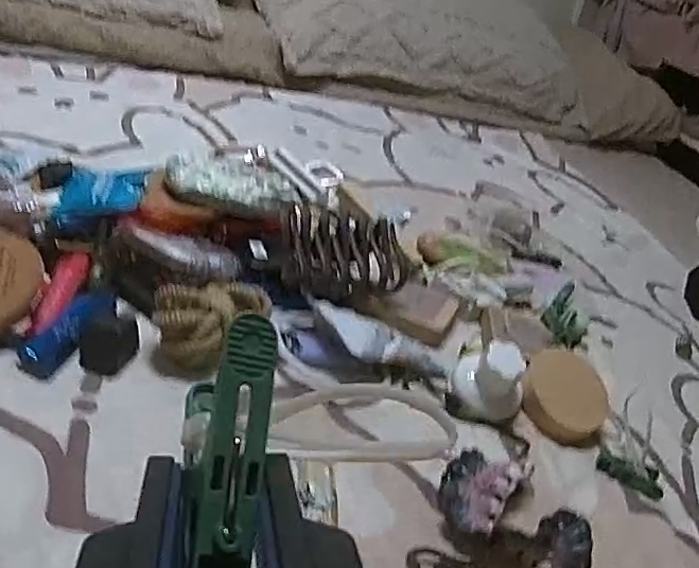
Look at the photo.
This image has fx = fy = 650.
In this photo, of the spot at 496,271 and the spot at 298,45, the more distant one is the spot at 298,45.
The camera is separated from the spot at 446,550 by 11.7 in.
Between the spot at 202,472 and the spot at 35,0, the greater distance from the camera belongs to the spot at 35,0.
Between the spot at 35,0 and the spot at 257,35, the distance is 14.1 in.
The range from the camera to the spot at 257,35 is 39.2 in.
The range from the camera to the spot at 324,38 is 40.2 in.
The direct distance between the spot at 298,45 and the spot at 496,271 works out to 23.1 in.
